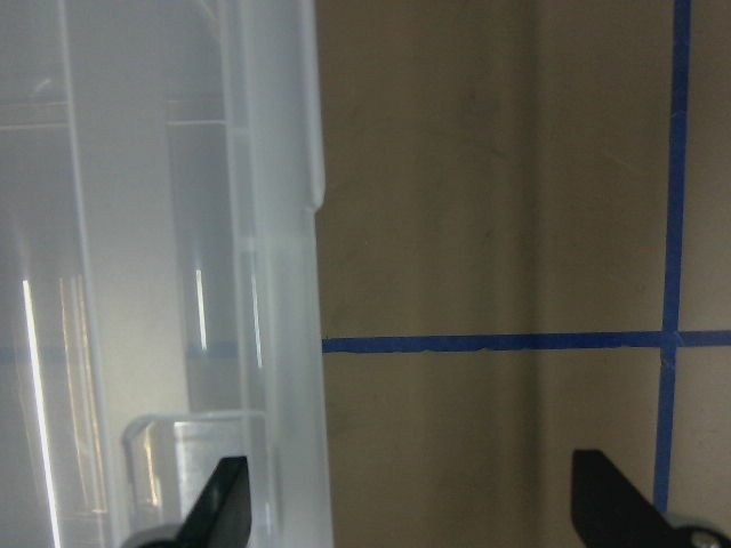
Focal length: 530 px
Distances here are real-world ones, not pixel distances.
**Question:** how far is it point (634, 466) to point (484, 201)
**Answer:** Close to 19.3 cm.

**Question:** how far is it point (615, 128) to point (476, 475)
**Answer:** Close to 22.6 cm.

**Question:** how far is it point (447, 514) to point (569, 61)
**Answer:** Close to 28.4 cm.

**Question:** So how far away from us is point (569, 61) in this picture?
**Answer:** It's about 30.3 cm away.

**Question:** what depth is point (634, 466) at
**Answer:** Close to 33.4 cm.

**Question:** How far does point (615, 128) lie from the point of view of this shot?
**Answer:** Roughly 30.8 cm.

